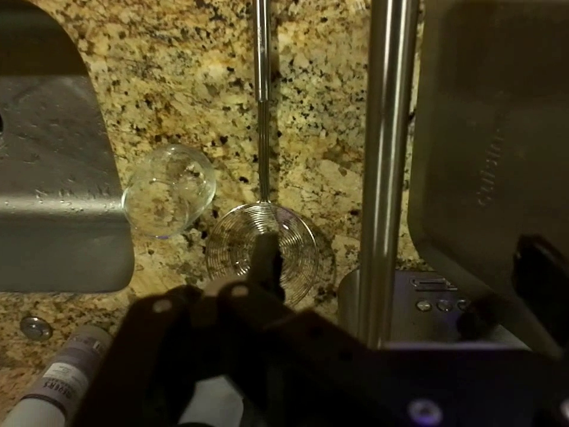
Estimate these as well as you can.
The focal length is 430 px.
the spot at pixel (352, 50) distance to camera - 0.457 m
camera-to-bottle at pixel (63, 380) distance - 0.598 m
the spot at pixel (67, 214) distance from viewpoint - 0.834 m
